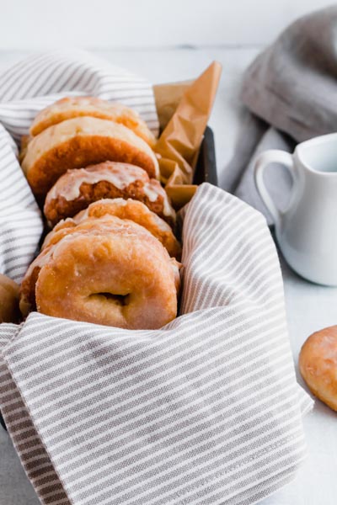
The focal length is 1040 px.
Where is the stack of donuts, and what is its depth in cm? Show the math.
Pixel: (100, 218)
Endpoints: (78, 97), (119, 326)
Apparent size = √((119 − 78)² + (326 − 97)²) = 233 px
Physical size ≈ 14.6 cm
Depth = focal length × physical size ÷ apparent size = 1040 × 14.6 ÷ 233 = 65.2 cm
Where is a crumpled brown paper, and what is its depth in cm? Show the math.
Pixel: (183, 130)
Endpoints: (174, 206), (213, 61)
Apparent size = √((213 − 174)² + (206 − 61)²) = 150 px
Physical size ≈ 11.3 cm
Depth = focal length × physical size ÷ apparent size = 1040 × 11.3 ÷ 150 = 78.3 cm
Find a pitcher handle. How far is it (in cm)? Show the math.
Pixel: (259, 177)
Endpoints: (273, 149), (275, 225)
Apparent size = √((275 − 273)² + (225 − 149)²) = 76 px
Physical size ≈ 5.4 cm
Depth = focal length × physical size ÷ apparent size = 1040 × 5.4 ÷ 76 = 73.9 cm
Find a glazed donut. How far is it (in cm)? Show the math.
Pixel: (104, 277)
Endpoints: (27, 273), (175, 280)
Apparent size = √((175 − 27)² + (280 − 273)²) = 148 px
Physical size ≈ 8.3 cm
Depth = focal length × physical size ÷ apparent size = 1040 × 8.3 ÷ 148 = 58.3 cm
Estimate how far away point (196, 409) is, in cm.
55.7
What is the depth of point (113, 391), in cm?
55.2
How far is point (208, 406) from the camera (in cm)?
55.8
